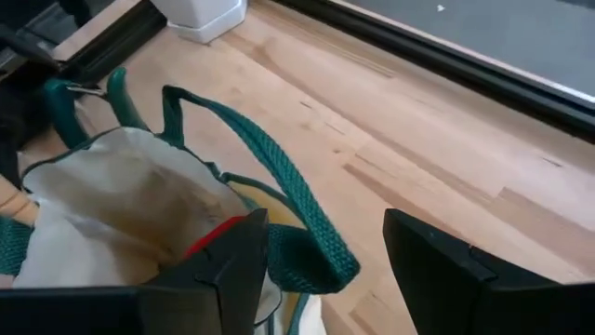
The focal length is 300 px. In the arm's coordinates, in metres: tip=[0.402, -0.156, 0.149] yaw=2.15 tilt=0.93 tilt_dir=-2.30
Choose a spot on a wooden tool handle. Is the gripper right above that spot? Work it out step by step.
Wooden tool handle: pixel (15, 207)
Going straight down, the gripper lands at: (332, 218)
Offset right in the image ≈ -0.170 m
Offset up in the image ≈ 0.021 m
Image right, in the arm's axes = (cos(yaw), sin(yaw)) = (cos(2.15), sin(2.15)) = (-0.547, 0.837)
Image up, in the arm's axes = (-sin(yaw), cos(yaw)) = (-0.837, -0.547)
Move = offset right * image right + offset up * image up = -0.170 * (-0.547, 0.837) + 0.021 * (-0.837, -0.547) = (0.075, -0.154) m
New position = tip + move = (0.402, -0.156) + (0.075, -0.154) = (0.477, -0.310) m
Distance to move = sqrt(0.075^2 + (-0.154)^2) = 0.171 m
Lined up (within 0.02 m)? 0.171 >= 0.02, so no
